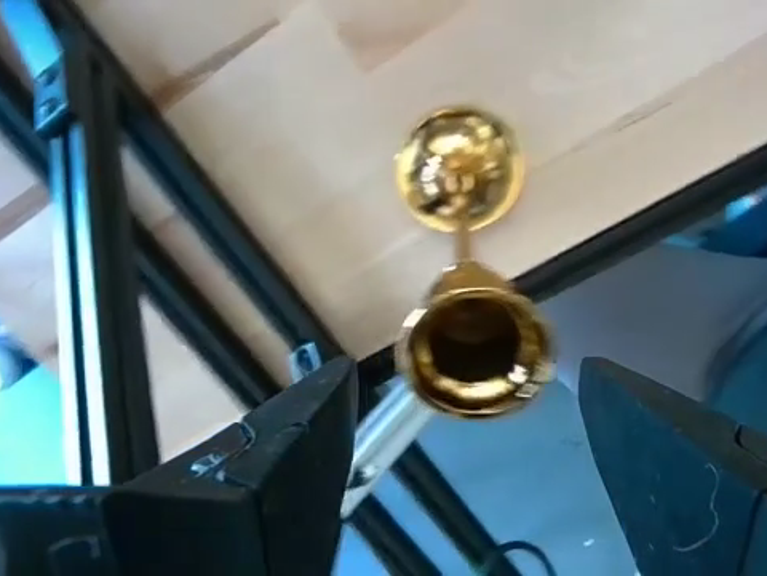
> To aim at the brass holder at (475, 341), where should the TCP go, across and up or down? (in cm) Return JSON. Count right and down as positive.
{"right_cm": 0.3, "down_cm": -0.3}
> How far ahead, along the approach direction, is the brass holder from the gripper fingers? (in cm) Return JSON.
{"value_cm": 1.4}
